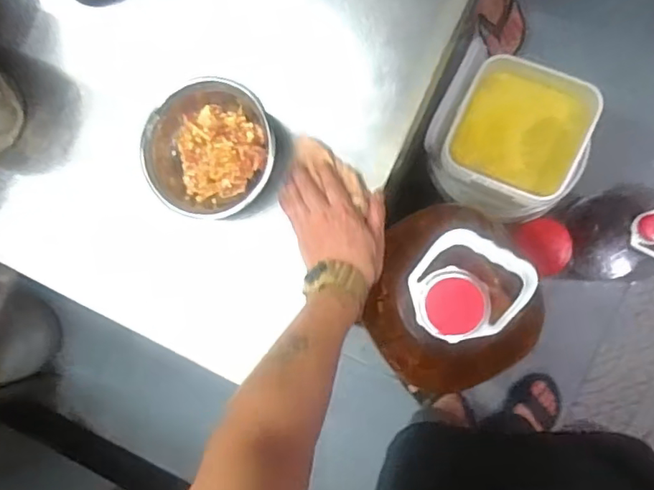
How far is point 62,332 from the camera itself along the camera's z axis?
152.3cm

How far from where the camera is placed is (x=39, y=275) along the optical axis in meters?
0.80

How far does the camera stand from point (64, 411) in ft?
5.04

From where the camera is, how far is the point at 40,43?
0.81 m

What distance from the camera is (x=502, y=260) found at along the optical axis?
1.953ft

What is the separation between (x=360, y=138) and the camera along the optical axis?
1.46 metres

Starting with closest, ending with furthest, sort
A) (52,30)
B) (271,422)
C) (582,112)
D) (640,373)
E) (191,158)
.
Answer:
(271,422) → (191,158) → (52,30) → (582,112) → (640,373)

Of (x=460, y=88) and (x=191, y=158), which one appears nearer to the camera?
(x=191, y=158)

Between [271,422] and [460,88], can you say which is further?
[460,88]

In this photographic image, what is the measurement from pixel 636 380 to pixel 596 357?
0.10 m

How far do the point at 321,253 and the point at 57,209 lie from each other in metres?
0.40

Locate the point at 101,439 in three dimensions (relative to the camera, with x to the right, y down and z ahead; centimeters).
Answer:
(-65.5, 56.5, 160.3)

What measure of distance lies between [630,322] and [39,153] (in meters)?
1.34

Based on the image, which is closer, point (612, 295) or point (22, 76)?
point (22, 76)

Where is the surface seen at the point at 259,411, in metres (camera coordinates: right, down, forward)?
(-0.055, 0.137, 0.455)

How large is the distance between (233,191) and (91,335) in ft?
3.36

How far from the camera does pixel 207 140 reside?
2.428 feet

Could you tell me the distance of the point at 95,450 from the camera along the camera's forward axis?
1.59 metres

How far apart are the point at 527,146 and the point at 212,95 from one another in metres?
0.54

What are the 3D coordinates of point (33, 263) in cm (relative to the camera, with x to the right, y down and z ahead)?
(-41.9, 2.7, 79.3)

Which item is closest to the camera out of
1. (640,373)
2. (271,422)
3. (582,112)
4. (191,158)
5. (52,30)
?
(271,422)

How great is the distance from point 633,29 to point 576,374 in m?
0.89

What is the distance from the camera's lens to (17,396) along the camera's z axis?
1.36 metres
